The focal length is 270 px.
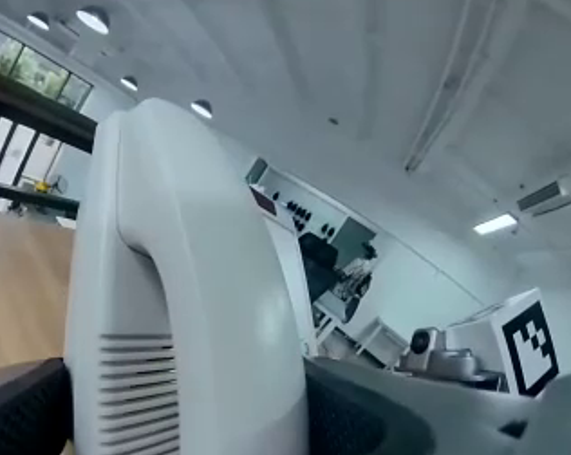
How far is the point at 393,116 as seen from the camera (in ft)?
14.507

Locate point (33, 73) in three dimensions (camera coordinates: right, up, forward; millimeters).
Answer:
(-5120, 3588, 3756)

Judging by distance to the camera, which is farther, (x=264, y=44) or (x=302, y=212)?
(x=302, y=212)

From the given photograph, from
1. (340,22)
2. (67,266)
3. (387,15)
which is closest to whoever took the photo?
(67,266)

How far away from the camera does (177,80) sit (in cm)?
603.4

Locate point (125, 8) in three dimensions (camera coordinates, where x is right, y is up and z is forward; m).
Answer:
(-2.540, 4.165, 3.635)

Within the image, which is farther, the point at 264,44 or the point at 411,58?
the point at 264,44

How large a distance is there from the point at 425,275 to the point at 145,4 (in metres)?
7.011

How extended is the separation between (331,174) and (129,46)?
17.607ft

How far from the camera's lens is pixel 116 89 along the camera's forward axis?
5.697 meters

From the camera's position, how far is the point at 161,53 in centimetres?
514.6

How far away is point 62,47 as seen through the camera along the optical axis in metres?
4.087

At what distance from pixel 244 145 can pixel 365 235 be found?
10.969 feet

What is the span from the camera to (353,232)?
20.265ft

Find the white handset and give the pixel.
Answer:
(177, 381)

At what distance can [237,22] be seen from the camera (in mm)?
3817

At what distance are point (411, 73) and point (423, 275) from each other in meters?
3.502

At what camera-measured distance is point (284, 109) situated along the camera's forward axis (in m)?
6.066
